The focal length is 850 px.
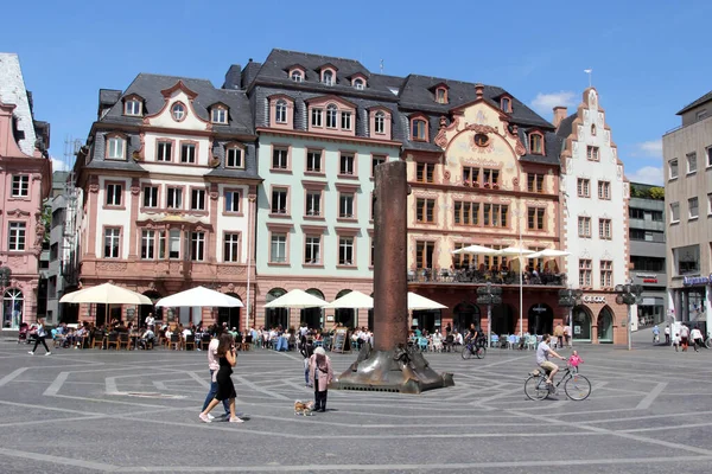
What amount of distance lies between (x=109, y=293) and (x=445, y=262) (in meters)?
26.5

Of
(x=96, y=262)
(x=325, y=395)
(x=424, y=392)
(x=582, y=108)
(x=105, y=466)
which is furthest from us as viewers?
(x=582, y=108)

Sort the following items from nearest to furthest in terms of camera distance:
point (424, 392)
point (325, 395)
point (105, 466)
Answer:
point (105, 466), point (325, 395), point (424, 392)

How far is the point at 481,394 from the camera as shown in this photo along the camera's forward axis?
2122 cm

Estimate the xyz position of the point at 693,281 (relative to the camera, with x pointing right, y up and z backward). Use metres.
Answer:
(21.98, -2.90, -55.06)

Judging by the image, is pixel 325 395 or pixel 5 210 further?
pixel 5 210

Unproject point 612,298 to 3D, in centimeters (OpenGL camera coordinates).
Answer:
(1906, -453, -6275)

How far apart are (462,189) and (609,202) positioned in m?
12.7

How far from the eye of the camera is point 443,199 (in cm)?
5853

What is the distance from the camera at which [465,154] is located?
5947cm

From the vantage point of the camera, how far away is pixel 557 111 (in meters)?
68.5

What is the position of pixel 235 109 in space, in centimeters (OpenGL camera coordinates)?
(-793, 840, -5569)

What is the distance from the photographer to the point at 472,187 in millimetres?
59188

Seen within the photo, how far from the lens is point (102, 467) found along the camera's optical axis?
34.4 feet

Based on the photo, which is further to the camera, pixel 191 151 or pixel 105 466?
pixel 191 151

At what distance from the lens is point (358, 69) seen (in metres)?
60.3

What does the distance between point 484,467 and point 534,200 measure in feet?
170

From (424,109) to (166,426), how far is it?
47317 millimetres

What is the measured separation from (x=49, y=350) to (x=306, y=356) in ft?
54.5

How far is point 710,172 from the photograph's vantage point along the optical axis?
54.2 metres

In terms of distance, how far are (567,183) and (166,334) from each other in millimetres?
33598

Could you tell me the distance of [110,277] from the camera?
49.6 metres

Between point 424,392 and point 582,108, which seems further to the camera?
point 582,108
